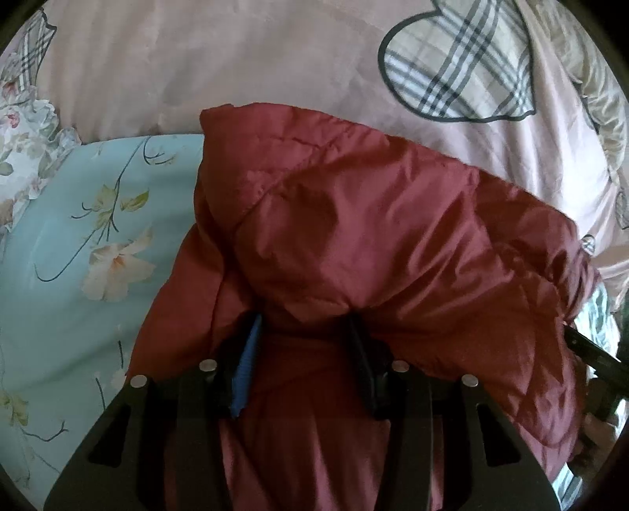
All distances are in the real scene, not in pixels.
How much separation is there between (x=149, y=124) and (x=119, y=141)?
4.4 cm

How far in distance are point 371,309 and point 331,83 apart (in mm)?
176

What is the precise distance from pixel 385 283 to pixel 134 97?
0.923 feet

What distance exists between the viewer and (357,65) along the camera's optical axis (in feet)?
0.478

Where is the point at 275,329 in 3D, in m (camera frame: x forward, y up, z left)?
(0.114, -0.035, 0.013)

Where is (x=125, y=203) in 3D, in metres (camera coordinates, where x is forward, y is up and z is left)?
(0.169, 0.048, 0.158)

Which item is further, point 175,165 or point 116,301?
point 175,165

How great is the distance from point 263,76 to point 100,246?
7.76 inches

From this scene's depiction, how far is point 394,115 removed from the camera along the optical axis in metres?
0.179

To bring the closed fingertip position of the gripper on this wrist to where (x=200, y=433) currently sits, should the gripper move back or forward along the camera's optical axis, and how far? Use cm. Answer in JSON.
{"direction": "back", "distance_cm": 8.3}

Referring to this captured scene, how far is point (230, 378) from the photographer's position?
7.3 centimetres

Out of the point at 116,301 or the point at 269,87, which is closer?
the point at 116,301

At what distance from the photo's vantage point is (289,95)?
17.3 cm

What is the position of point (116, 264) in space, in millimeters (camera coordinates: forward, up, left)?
(148, -5, 146)

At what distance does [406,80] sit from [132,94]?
0.262 m

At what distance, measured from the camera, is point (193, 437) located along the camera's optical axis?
0.045m

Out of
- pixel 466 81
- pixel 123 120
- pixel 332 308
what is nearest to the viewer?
pixel 332 308

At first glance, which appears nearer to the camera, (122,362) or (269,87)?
(122,362)

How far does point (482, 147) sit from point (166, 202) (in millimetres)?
318

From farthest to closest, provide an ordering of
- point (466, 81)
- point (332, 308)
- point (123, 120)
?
1. point (123, 120)
2. point (466, 81)
3. point (332, 308)

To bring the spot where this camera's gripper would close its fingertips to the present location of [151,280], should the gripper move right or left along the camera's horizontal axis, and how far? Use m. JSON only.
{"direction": "left", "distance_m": 0.111}

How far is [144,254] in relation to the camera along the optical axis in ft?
0.515

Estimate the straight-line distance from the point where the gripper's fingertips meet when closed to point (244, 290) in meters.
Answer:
0.038

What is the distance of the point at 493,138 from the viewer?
0.574 feet

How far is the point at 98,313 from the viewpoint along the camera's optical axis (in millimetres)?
131

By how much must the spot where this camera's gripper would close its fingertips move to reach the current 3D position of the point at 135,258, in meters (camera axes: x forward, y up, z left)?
(0.023, 0.034, 0.129)

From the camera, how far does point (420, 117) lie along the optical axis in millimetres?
176
